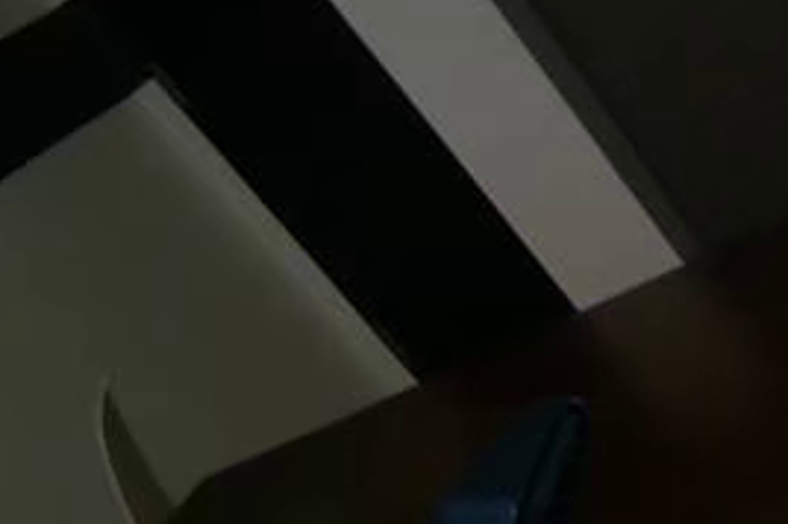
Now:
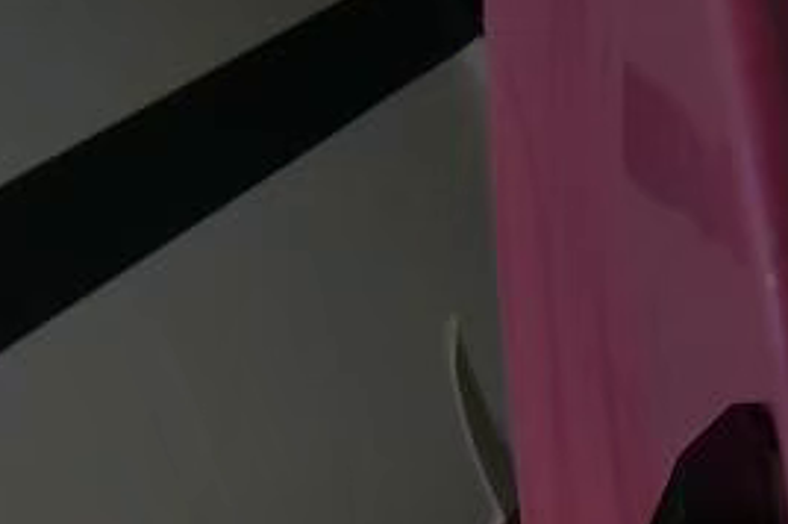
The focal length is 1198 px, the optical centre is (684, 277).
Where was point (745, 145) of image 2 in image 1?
moved
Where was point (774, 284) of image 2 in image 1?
moved
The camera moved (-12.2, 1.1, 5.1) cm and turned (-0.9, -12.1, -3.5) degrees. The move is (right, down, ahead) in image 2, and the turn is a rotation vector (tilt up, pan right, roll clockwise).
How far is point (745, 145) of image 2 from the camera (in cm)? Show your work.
In image 1: it moved, so can't triangulate
Estimated depth: about 7.4 cm
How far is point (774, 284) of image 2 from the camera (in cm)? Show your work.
In image 1: it moved, so can't triangulate
Estimated depth: about 7.4 cm
